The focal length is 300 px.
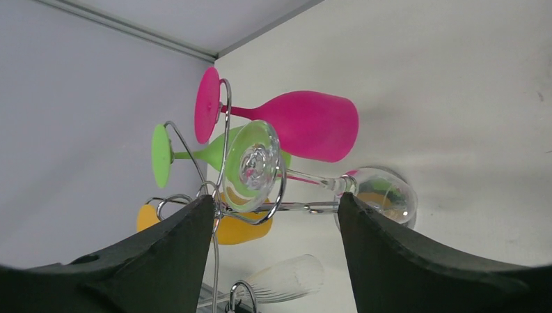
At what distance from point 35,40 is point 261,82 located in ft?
1.74

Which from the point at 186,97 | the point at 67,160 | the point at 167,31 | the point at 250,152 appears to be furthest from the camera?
the point at 186,97

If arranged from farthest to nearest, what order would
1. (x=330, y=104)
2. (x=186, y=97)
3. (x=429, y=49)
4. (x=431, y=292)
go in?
(x=186, y=97) → (x=429, y=49) → (x=330, y=104) → (x=431, y=292)

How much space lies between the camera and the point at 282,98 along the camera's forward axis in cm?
32.7

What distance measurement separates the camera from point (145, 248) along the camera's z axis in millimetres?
80

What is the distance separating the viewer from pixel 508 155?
38.1cm

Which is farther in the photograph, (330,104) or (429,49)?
(429,49)

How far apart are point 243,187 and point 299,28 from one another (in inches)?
23.38

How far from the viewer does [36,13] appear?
70.3cm

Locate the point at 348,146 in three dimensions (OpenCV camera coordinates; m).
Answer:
(0.083, -0.012, 0.342)

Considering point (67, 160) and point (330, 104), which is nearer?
point (330, 104)

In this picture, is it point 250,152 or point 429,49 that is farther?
point 429,49

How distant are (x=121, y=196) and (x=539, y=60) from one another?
889 millimetres

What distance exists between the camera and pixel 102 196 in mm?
774

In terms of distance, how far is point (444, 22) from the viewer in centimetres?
46.2

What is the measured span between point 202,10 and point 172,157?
55.1cm

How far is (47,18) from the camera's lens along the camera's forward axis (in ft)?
2.35

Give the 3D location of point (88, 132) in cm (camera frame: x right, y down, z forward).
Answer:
(-47.4, -6.0, 75.9)

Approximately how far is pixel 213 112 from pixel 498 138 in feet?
1.21

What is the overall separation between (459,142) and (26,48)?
899 mm

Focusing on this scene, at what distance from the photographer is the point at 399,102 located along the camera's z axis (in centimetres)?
50.3

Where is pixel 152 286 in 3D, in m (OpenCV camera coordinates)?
(-0.031, 0.033, 0.076)

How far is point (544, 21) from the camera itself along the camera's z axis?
37.1cm
